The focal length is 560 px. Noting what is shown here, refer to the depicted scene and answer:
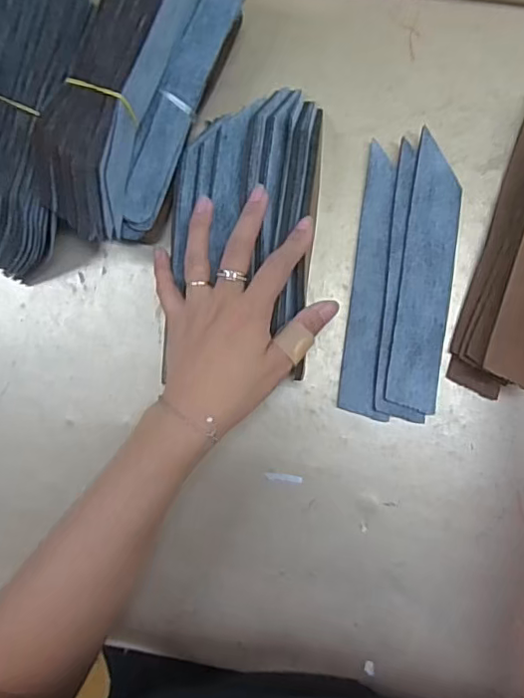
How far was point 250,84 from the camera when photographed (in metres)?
0.43

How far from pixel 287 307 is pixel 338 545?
0.594 ft

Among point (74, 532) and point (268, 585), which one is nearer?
point (74, 532)

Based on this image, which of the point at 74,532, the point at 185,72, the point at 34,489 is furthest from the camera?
the point at 34,489

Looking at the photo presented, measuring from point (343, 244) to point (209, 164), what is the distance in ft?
0.38

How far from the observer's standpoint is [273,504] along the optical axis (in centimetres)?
42.1

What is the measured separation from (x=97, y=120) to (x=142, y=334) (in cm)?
15.5

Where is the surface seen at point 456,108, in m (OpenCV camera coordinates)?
(0.148, -0.183, 0.420)

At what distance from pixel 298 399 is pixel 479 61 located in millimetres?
291

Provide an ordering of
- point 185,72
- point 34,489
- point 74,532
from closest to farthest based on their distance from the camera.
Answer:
1. point 74,532
2. point 185,72
3. point 34,489

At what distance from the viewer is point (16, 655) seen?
12.36 inches

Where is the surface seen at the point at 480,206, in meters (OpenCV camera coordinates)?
(0.164, -0.106, 0.414)

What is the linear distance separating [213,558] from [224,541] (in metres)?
0.01

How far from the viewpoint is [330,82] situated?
429 mm

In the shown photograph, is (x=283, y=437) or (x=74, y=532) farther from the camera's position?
(x=283, y=437)

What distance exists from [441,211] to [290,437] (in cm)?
20.1

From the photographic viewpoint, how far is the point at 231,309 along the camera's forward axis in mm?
363

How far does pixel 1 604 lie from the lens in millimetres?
336

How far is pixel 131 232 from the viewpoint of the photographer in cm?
41.4

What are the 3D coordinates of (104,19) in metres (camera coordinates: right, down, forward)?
(-0.103, -0.216, 0.366)

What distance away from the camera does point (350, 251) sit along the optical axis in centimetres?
42.3

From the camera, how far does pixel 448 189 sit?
40.9cm

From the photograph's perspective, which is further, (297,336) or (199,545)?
(199,545)
